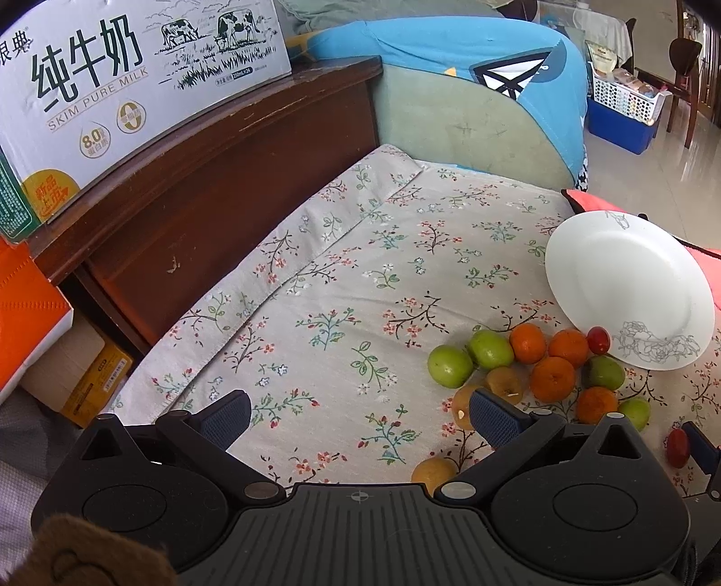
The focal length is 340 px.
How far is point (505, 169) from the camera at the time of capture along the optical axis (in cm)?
43.7

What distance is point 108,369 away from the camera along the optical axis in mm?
359

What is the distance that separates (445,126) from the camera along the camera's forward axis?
0.440 m

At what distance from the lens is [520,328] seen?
0.235 meters

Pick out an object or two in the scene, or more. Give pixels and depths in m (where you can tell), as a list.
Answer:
- milk carton box (113, 77)
- wooden headboard (203, 180): 0.268 m

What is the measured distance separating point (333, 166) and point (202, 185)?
0.675 ft

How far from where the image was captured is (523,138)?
38.5 centimetres

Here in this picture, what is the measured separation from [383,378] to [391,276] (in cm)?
11.1

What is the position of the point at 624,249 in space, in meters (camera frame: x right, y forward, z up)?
(0.294, 0.287, 0.069)

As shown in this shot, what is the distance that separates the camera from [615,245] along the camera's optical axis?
0.294 m

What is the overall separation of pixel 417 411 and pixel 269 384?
0.404 feet

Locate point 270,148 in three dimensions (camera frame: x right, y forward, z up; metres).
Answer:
(-0.097, 0.322, 0.175)

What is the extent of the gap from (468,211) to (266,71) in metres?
0.309

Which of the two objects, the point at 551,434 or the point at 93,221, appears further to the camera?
the point at 93,221

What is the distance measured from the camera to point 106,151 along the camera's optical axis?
0.209 m

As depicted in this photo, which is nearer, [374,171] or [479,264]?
[479,264]

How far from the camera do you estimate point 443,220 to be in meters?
0.381

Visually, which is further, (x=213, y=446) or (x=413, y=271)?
(x=413, y=271)
